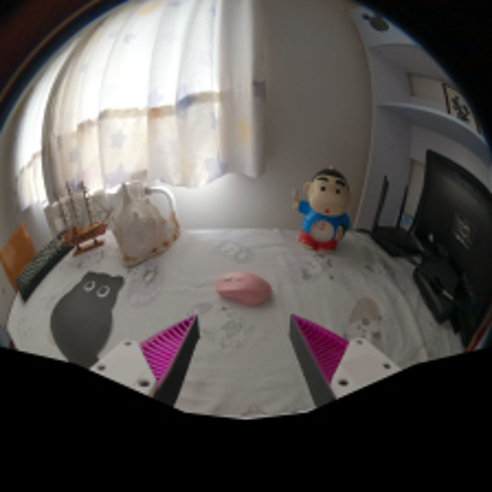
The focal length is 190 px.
- Distance of the white bag from the lens? Don't use digits.
- forty-two centimetres
- Guess the length of the pink mouse. Don't use digits.
- eleven centimetres
- Does the pink mouse surpass 10 centimetres in width?
- no
- Looking at this photo, is the white patterned tablecloth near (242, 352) or the cartoon boy figurine farther from where the picture was taken?
- the cartoon boy figurine
- Please determine how far apart the pink mouse near (244, 288) and the white patterned tablecloth are. Don't use digits.
- twelve centimetres
